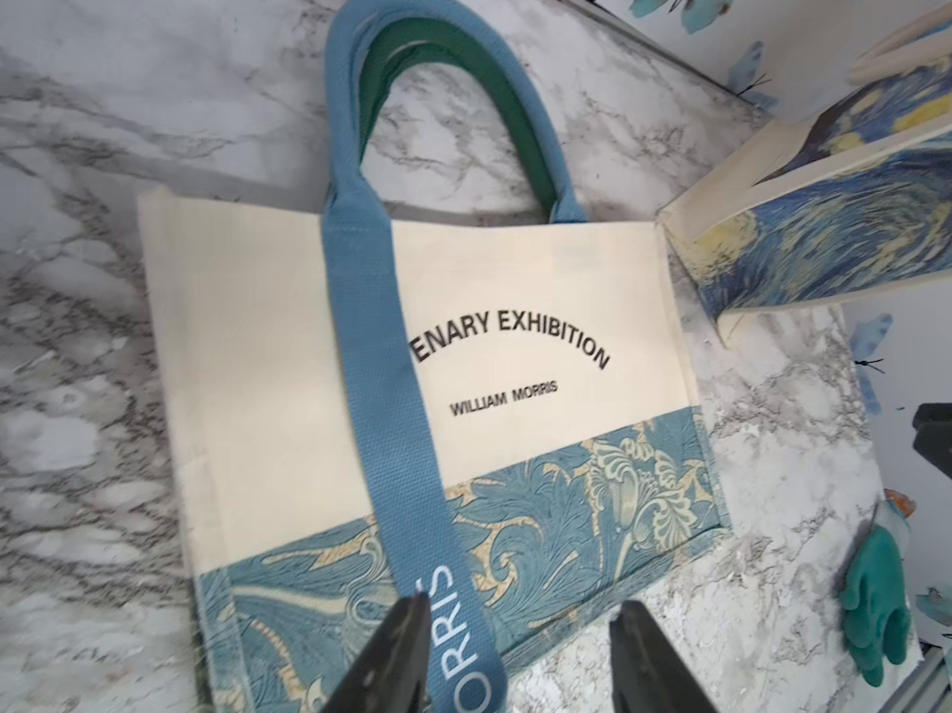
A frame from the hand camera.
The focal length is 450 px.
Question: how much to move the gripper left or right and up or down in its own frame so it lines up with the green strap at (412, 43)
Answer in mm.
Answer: Left 67 mm, up 130 mm.

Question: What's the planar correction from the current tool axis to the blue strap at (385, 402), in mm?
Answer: Left 67 mm, down 35 mm.

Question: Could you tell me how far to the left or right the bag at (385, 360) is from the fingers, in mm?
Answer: Left 68 mm.

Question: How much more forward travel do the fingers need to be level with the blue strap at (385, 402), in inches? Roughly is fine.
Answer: Around 5 in.

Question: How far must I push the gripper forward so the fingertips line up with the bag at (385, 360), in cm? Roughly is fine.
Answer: Around 15 cm.

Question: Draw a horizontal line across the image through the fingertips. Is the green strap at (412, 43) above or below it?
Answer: Above.

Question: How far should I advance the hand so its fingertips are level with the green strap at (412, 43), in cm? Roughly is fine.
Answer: Around 29 cm.

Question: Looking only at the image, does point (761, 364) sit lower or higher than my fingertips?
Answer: Higher.

